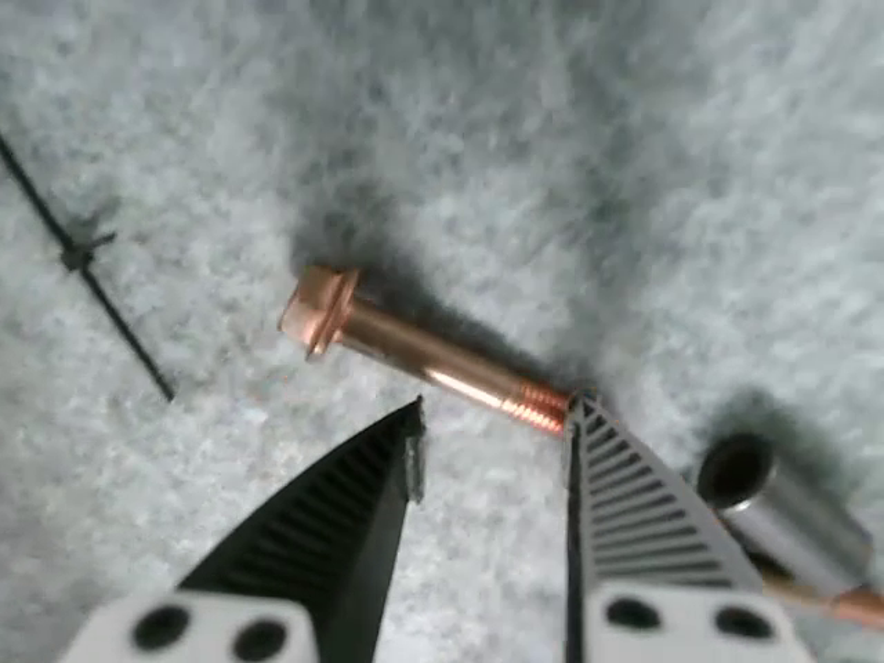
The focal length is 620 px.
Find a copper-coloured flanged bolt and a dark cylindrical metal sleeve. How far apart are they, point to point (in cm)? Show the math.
Copper-coloured flanged bolt: pixel (416, 352), depth ≈ 11.7 cm
Dark cylindrical metal sleeve: pixel (781, 513), depth ≈ 11.5 cm
Offset across the image ≈ 7.3 cm
Depth offset = 11.7 − 11.5 = 0.2 cm
Distance = √(offset across the image² + depth offset²) = √(7.3² + 0.2²) = 7.3 cm
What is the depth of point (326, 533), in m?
0.10
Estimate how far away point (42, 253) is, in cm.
12.2
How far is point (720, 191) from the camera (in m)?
0.10
